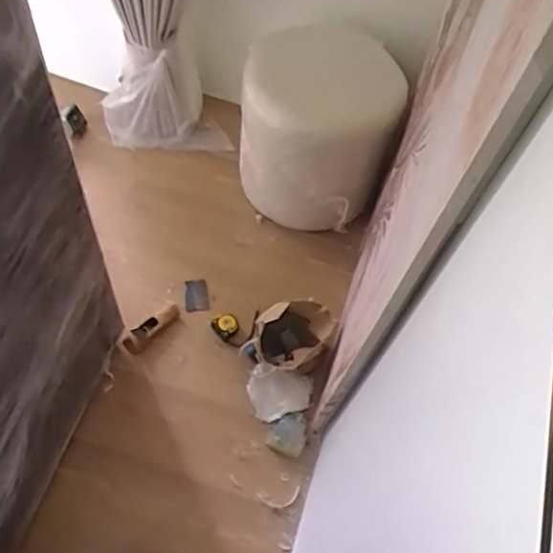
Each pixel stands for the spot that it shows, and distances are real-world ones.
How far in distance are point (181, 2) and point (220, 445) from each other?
4.046ft

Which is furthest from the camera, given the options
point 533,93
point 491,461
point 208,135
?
point 208,135

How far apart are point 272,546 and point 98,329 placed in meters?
0.66

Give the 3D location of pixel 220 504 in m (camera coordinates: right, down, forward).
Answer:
(-0.137, 0.558, 1.371)

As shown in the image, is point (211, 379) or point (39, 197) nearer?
point (39, 197)

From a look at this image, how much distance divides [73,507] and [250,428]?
1.552 feet

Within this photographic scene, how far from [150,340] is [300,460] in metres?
0.52

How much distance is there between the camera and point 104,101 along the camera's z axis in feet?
6.26

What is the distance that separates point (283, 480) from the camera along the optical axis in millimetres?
1386

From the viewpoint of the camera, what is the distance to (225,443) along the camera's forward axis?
1440mm

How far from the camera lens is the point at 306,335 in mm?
1542

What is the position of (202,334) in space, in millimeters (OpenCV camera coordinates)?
(-205, 160, 1564)

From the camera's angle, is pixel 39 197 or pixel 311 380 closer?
pixel 39 197

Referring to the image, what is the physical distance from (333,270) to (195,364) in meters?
0.55

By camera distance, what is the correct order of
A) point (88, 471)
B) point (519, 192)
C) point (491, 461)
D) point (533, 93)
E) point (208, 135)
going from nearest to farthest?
1. point (533, 93)
2. point (519, 192)
3. point (491, 461)
4. point (88, 471)
5. point (208, 135)

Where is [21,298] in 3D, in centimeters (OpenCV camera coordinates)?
(-41.0, 3.6, 91.2)

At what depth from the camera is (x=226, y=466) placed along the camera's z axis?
4.620ft

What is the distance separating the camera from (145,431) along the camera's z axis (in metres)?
1.43

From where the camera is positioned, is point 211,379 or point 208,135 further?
point 208,135

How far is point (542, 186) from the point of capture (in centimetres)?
55.0

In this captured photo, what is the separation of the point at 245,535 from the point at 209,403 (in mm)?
338

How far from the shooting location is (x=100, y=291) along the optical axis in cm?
126.2

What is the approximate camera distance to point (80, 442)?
1.40 metres
